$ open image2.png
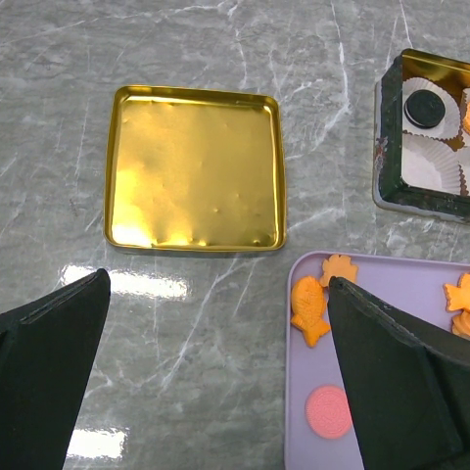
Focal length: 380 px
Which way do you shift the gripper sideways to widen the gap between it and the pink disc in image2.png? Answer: Left.
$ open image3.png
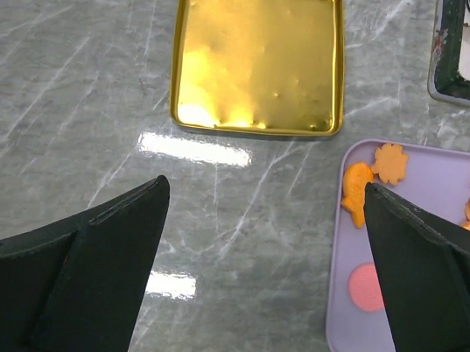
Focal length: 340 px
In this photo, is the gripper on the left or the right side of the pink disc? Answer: Left.
